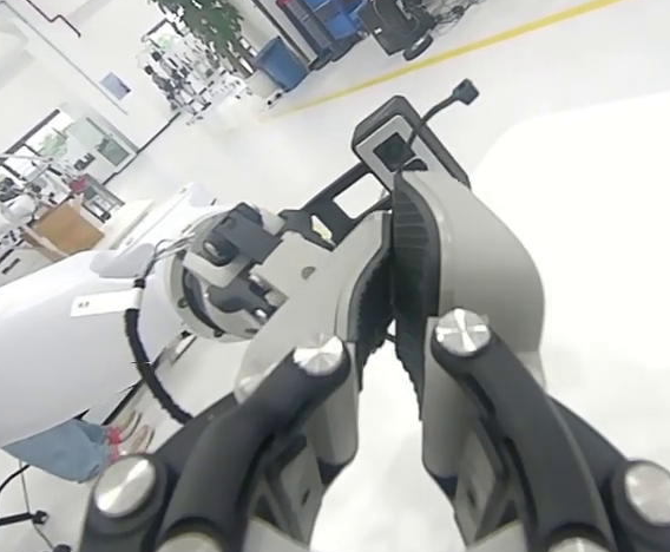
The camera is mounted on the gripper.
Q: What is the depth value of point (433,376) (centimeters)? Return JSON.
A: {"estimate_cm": 8.7}
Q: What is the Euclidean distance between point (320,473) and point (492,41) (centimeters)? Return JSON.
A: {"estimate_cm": 318.8}
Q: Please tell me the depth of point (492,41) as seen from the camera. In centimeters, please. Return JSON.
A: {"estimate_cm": 280.5}
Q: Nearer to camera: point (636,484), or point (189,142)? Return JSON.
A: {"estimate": "point (636,484)"}
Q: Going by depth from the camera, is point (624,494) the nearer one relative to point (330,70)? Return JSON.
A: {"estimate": true}
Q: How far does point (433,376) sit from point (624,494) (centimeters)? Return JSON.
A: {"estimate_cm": 3.1}
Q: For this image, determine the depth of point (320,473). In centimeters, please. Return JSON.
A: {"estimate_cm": 9.1}
